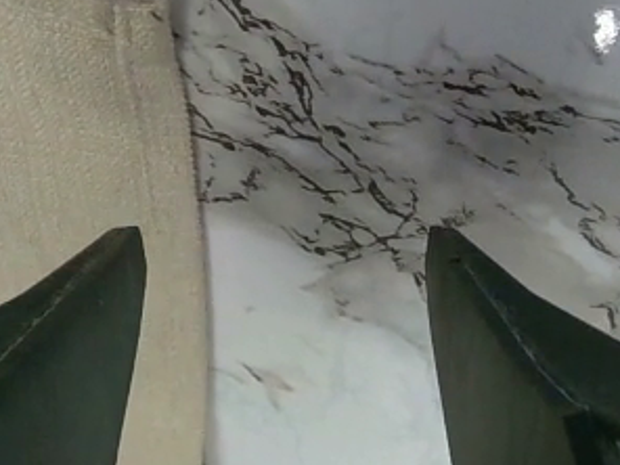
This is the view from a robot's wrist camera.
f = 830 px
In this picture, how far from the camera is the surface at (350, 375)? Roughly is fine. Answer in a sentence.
The surface at (350, 375) appears at a camera distance of 21 centimetres.
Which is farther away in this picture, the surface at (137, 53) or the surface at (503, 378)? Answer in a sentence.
Comparing the surface at (503, 378) and the surface at (137, 53), the more distant object is the surface at (137, 53).
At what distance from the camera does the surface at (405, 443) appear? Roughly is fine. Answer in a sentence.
Looking through the camera, the surface at (405, 443) is about 22 centimetres away.
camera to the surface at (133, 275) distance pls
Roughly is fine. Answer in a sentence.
The range from the camera to the surface at (133, 275) is 14 centimetres.
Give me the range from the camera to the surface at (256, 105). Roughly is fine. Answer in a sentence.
The surface at (256, 105) lies at roughly 16 centimetres from the camera.
